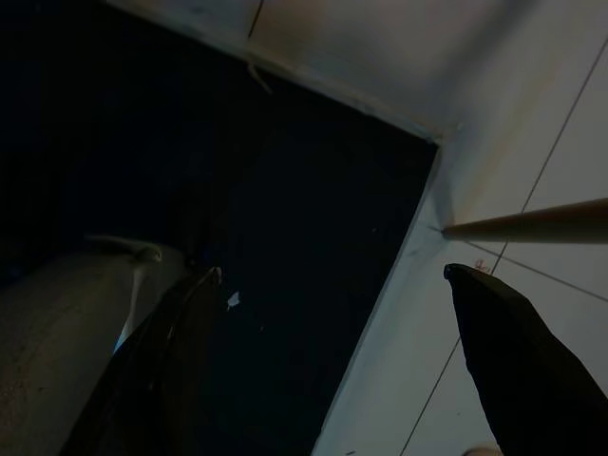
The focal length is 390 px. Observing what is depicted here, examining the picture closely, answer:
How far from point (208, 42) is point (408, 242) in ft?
1.530

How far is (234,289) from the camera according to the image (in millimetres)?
658

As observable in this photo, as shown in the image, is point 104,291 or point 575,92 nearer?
point 104,291

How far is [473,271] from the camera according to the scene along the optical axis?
10.1cm

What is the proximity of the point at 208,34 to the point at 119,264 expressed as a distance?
0.456 m

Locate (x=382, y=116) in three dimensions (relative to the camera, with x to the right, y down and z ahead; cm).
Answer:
(12.6, -17.3, 62.2)

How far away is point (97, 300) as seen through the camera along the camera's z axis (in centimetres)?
20.4

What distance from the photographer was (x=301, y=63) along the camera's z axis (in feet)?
1.938

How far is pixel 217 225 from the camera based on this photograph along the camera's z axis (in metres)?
0.644

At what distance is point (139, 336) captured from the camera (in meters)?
0.076

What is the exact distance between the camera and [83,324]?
181mm

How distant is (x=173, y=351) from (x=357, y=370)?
678 mm

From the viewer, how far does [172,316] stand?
0.263ft

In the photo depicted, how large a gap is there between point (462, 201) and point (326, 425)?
18.43 inches

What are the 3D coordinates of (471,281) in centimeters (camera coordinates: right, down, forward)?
(4.2, 1.5, 9.7)

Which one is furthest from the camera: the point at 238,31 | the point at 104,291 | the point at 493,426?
the point at 238,31

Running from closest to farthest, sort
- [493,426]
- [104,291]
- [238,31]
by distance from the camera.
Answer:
[493,426] < [104,291] < [238,31]

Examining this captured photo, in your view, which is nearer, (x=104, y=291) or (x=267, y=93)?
(x=104, y=291)

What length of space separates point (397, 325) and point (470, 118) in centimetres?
37.9

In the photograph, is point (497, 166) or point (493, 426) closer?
point (493, 426)

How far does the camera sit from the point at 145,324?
0.080 m

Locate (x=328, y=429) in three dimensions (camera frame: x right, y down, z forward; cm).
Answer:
(4.4, 37.6, 70.0)

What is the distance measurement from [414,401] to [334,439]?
0.167 m
